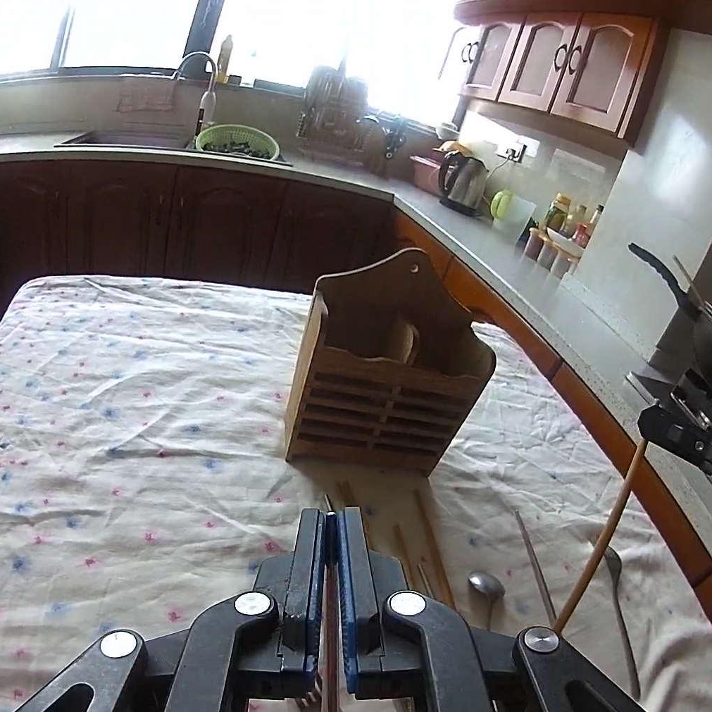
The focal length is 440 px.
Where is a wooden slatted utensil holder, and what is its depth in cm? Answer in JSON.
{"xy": [395, 368], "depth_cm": 32.1}
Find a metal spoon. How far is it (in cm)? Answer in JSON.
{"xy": [481, 581], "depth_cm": 31.9}
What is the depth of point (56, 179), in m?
1.022
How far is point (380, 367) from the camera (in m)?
0.320
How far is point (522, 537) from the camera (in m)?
0.371
